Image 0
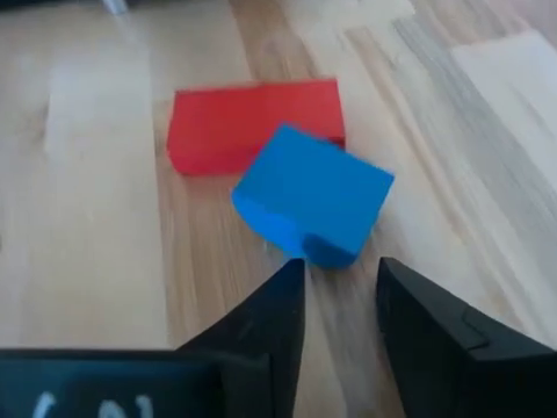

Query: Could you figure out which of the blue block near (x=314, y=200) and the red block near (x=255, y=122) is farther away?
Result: red block
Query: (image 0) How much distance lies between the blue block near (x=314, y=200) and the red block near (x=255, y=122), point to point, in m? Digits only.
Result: 0.037
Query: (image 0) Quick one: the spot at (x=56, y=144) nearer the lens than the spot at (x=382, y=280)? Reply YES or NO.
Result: NO
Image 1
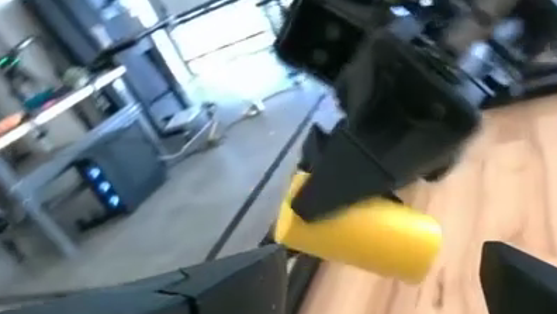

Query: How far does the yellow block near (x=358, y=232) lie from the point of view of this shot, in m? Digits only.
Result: 0.171
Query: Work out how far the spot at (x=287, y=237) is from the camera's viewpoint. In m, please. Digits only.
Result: 0.175
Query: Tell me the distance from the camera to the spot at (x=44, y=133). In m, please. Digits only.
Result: 3.341
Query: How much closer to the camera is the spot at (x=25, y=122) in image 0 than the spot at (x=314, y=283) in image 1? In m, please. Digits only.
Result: 0.350
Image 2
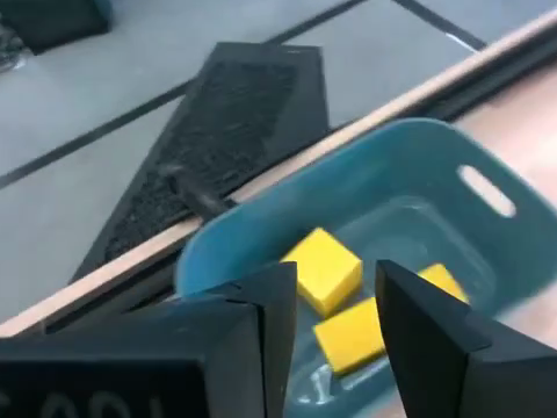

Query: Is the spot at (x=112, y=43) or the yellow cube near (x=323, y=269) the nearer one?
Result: yellow cube near (x=323, y=269)
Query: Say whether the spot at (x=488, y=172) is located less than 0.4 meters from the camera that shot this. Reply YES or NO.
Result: YES
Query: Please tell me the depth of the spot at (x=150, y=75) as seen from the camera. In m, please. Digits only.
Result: 1.871
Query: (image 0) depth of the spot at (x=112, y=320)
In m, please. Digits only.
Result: 0.096
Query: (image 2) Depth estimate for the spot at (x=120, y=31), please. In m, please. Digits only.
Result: 2.156
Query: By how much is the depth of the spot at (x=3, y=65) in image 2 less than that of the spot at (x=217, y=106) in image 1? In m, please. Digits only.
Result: 2.237
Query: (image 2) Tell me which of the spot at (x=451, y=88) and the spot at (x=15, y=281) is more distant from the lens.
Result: spot at (x=15, y=281)
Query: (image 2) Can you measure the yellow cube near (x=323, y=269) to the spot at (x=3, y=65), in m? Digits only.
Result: 2.689
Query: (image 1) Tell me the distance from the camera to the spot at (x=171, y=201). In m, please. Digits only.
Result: 3.254
